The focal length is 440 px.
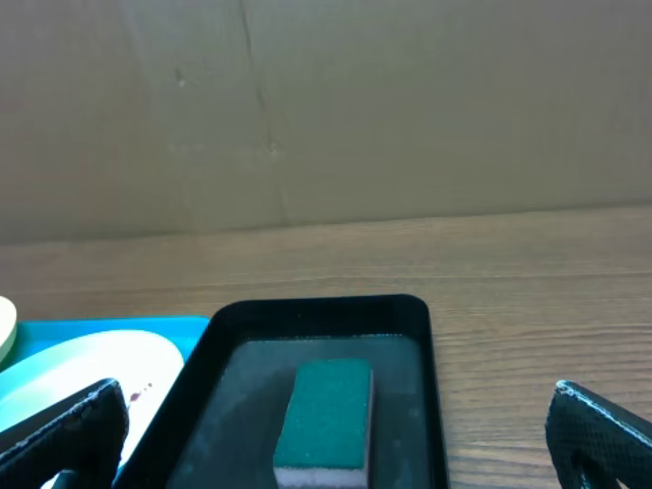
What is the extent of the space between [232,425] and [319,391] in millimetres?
76

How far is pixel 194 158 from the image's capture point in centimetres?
61.7

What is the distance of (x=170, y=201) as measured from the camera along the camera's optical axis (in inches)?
25.92

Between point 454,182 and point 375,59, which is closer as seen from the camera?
point 375,59

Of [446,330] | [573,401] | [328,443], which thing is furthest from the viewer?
[446,330]

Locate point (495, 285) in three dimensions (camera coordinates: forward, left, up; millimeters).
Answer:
(448, -174, -42)

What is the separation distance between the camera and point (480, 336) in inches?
15.08

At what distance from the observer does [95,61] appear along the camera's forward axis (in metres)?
0.569

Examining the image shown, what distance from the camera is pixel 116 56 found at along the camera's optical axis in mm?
561

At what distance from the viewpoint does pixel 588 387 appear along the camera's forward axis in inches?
12.45

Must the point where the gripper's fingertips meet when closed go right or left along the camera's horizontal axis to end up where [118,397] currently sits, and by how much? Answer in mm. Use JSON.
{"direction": "left", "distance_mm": 46}

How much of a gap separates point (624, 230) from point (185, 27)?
1.900 ft

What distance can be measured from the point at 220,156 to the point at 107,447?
55.5 cm

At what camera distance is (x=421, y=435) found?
298 millimetres

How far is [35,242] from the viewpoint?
0.749 meters

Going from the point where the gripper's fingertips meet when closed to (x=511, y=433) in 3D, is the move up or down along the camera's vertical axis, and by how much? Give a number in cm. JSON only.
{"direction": "down", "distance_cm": 9.2}

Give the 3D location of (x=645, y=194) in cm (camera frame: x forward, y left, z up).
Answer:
(55.9, -41.6, 6.5)

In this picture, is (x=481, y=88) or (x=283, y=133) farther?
(x=283, y=133)

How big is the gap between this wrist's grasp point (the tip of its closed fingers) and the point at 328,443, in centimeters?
19.3

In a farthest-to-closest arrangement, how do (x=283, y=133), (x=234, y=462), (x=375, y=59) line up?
1. (x=283, y=133)
2. (x=375, y=59)
3. (x=234, y=462)

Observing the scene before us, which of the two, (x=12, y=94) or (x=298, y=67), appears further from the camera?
(x=12, y=94)

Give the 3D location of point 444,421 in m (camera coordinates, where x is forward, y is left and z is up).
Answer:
(0.308, -0.084, -0.125)

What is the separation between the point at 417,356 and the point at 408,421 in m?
0.069

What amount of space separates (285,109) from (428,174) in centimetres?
20.5

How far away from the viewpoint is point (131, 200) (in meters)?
0.670

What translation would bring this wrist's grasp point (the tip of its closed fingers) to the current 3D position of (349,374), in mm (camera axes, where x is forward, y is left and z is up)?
(222, -16, -59)

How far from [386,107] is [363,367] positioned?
0.349 m
